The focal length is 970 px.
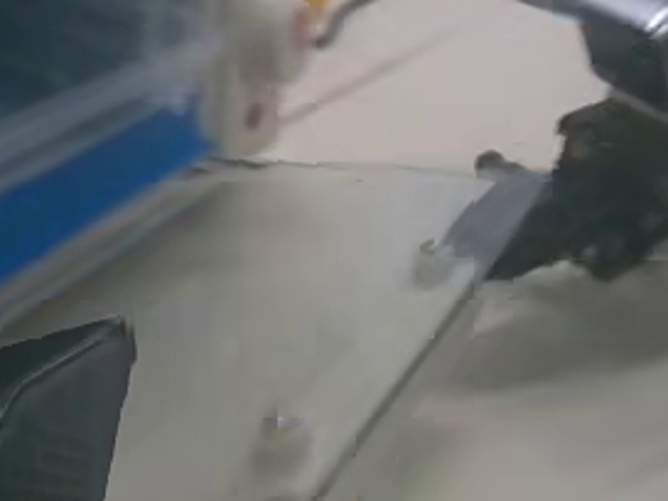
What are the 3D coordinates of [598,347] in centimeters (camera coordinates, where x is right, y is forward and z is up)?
(10.4, 37.5, -3.8)

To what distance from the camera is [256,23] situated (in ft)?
1.235

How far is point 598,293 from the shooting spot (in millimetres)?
408

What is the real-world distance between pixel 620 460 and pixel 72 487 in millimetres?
269

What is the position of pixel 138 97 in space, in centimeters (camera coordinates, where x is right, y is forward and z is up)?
(-6.5, 33.5, 5.1)

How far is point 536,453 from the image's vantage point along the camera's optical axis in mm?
318

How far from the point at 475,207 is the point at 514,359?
0.210 ft

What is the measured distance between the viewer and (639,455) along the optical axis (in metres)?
0.324

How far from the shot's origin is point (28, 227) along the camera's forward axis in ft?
0.915

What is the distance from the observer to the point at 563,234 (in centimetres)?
37.4

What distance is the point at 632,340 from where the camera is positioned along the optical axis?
382mm

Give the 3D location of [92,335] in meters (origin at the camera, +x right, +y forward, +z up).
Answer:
(-0.023, 0.093, -0.008)

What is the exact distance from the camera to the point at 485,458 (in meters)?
0.311

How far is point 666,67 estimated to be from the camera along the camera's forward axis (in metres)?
0.321
